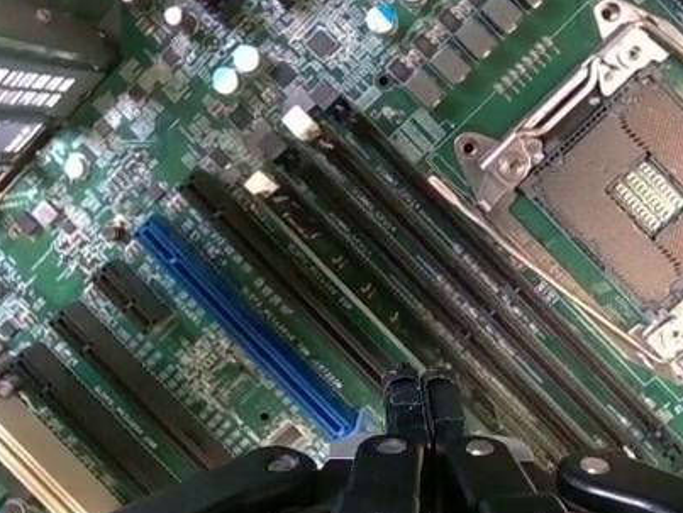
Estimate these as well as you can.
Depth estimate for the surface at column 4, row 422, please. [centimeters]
Around 21.8 centimeters.
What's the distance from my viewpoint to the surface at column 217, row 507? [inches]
About 3.7 inches.
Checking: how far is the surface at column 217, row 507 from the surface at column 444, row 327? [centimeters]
About 12.3 centimeters apart.
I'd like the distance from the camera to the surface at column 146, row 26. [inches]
8.0 inches or so.
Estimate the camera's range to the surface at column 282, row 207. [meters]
Estimated at 0.193 meters.
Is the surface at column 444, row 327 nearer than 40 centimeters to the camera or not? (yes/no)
Yes
